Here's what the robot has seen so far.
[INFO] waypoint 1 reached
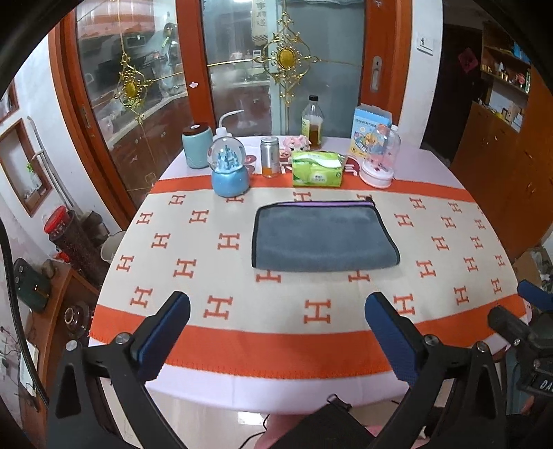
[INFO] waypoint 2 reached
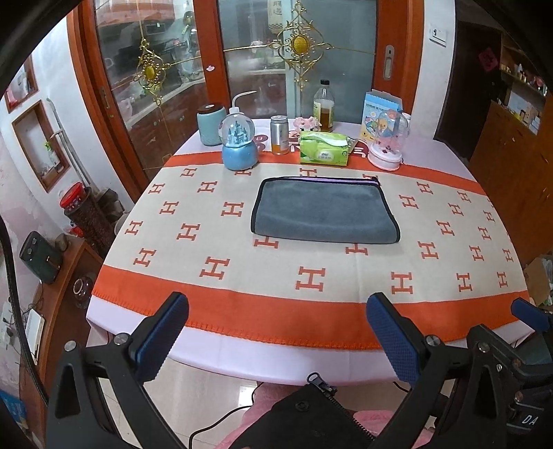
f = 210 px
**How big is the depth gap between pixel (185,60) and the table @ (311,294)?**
310 mm.

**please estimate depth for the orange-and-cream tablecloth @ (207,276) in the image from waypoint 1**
399 mm.

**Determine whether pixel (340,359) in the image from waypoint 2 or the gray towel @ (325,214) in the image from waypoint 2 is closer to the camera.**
Pixel (340,359) in the image from waypoint 2.

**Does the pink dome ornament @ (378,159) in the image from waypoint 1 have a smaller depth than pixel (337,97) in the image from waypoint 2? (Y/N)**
Y.

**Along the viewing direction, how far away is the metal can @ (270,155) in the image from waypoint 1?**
559 mm.

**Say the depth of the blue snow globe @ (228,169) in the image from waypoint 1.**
507 mm.

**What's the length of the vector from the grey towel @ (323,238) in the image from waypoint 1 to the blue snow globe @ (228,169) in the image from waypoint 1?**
285 mm.

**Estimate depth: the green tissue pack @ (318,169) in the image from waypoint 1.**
530 mm.

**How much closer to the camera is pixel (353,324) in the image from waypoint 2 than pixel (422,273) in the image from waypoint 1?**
78 mm.

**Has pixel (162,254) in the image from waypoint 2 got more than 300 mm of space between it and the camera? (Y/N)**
Y.

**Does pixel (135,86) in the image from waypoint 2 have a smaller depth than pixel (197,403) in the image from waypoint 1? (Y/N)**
N.

